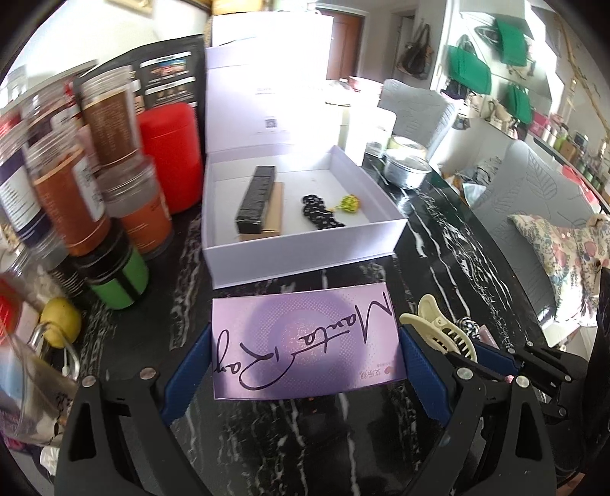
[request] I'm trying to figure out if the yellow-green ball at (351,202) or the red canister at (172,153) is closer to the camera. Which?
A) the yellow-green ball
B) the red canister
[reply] B)
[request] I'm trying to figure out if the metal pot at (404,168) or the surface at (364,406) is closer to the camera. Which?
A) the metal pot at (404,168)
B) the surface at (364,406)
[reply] B)
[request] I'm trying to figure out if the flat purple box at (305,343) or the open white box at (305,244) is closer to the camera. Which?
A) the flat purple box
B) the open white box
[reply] A)
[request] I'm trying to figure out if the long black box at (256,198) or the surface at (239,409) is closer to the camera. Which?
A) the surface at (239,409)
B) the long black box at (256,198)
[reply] A)
